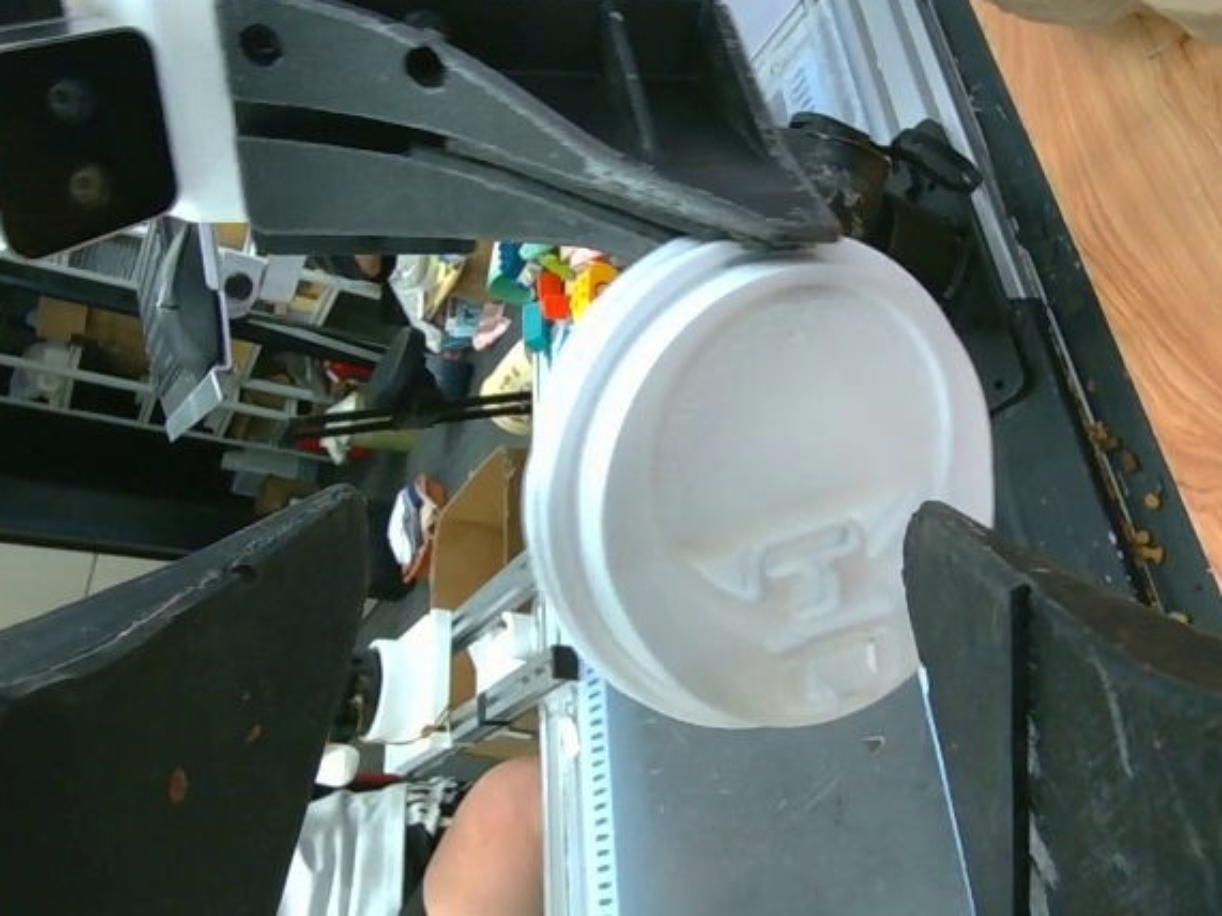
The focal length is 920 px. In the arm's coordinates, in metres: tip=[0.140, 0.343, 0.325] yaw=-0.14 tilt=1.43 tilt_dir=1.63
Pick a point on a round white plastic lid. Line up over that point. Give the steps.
Round white plastic lid: at (758, 411)
Spot straight below the gripper: (634, 508)
Offset right in the picture ≈ 0.018 m
Offset up in the picture ≈ 0.013 m
Picture right, in the arm's axes = (cos(yaw), sin(yaw)) = (cos(-0.14), sin(-0.14)) = (0.990, -0.140)
Picture up, in the arm's axes = (-sin(yaw), cos(yaw)) = (0.140, 0.990)
Move = offset right × picture right + offset up × picture up = 0.018 × (0.990, -0.140) + 0.013 × (0.140, 0.990) = (0.020, 0.010) m
New position = tip + move = (0.140, 0.343) + (0.020, 0.010) = (0.160, 0.353) m
Length of the move = √(0.020² + 0.010²) = 0.022 m
Already lined up (within 0.02 m)? 0.022 ≥ 0.02, so no
